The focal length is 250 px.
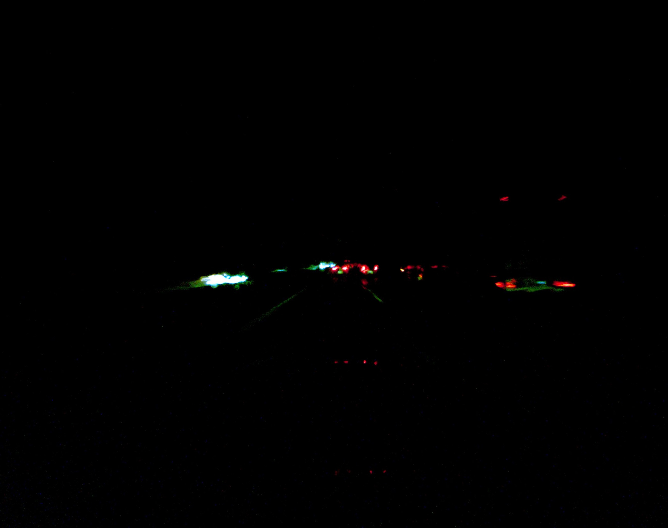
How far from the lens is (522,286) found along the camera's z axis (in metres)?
8.71

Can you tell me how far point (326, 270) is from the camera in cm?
2984

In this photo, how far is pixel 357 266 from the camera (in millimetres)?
54302

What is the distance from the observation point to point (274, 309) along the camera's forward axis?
28.5ft

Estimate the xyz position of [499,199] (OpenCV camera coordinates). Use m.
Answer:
(6.26, -2.44, 9.74)

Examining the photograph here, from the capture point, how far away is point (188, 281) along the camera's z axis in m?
8.75

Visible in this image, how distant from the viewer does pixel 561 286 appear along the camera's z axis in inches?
344

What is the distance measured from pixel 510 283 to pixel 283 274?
1352 cm

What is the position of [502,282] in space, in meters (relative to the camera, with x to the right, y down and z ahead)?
(6.21, 0.77, 9.49)

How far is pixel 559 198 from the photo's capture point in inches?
345

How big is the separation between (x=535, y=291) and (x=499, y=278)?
119 cm

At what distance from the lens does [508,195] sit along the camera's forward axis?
9.25 m

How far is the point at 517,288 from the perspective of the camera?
8738mm

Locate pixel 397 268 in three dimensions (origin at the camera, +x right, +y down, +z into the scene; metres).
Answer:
(12.77, 1.33, 54.45)
